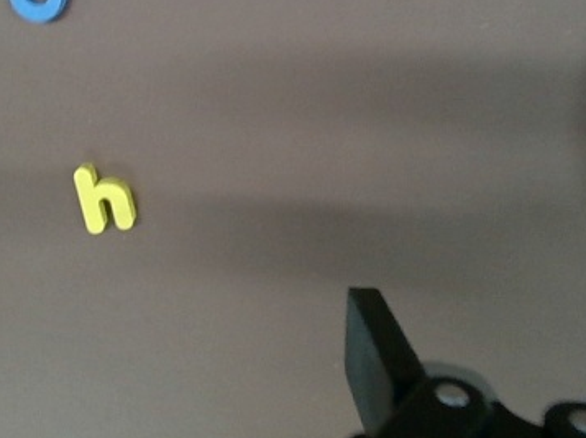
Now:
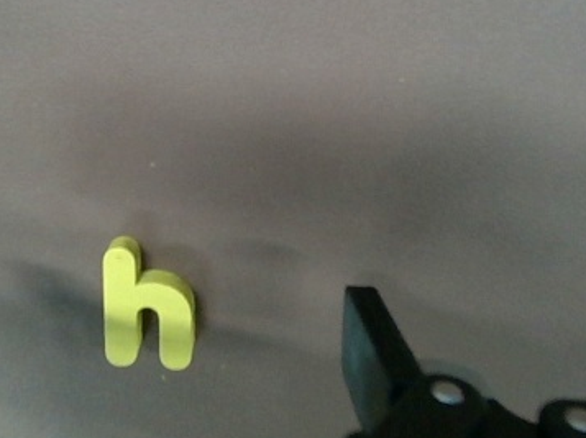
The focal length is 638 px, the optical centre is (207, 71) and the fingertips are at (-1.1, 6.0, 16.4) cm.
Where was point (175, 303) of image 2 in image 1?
[118, 193]
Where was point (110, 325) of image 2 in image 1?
[85, 211]
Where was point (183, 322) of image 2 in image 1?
[125, 202]
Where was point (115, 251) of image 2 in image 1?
[79, 171]
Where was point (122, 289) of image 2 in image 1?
[87, 191]
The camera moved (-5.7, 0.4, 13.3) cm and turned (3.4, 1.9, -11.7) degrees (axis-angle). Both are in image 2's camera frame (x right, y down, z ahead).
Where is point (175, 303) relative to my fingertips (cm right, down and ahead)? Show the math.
Match in image 1: (118, 193)
Lens distortion: small
Without the rotation = (118, 193) rotated by (-3.4, -1.9, 11.7) degrees = (68, 210)
Parallax in x = 68 - 175 = -107 px
Pixels from centre = 68 - 207 = -139 px
Depth = (focal length * move right - pixels from centre * move ahead) / parallax = (638 * (-5.7) - (-139) * 13.3) / (-107) = (-3636.6 - (-1848.7)) / (-107) = -1787.9 / (-107) = 16.7 cm
Right of the camera = (x - centre x) * depth / focal length = (175 - 207) * 16.7 / 638 = -0.8 cm
Down from the camera = (y - centre y) * depth / focal length = (303 - 71) * 16.7 / 638 = 6.1 cm
From the fingertips = (right, down, depth) - fingertips = (-0.8, 6.1, 16.7) - (-1.1, 6.0, 16.4) = (0.3, 0.1, 0.3) cm
Between the fingers? yes
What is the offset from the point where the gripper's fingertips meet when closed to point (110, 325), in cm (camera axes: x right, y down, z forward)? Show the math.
Match in image 1: (85, 211)
Lens distortion: small
Without the rotation = (85, 211) rotated by (-3.4, -1.9, 11.7) degrees = (31, 222)
Parallax in y = 222 - 325 = -103 px
Pixels from centre = 222 - 71 = 151 px
Depth = (focal length * move down - pixels from centre * move ahead) / parallax = (638 * 0.4 - 151 * 13.3) / (-103) = (255.2 - 2008.3) / (-103) = -1753.1 / (-103) = 17.0 cm
Right of the camera = (x - centre x) * depth / focal length = (110 - 207) * 17.0 / 638 = -2.6 cm
Down from the camera = (y - centre y) * depth / focal length = (325 - 71) * 17.0 / 638 = 6.8 cm
From the fingertips = (right, down, depth) - fingertips = (-2.6, 6.8, 17.0) - (-1.1, 6.0, 16.4) = (-1.5, 0.8, 0.6) cm
Between the fingers? maybe
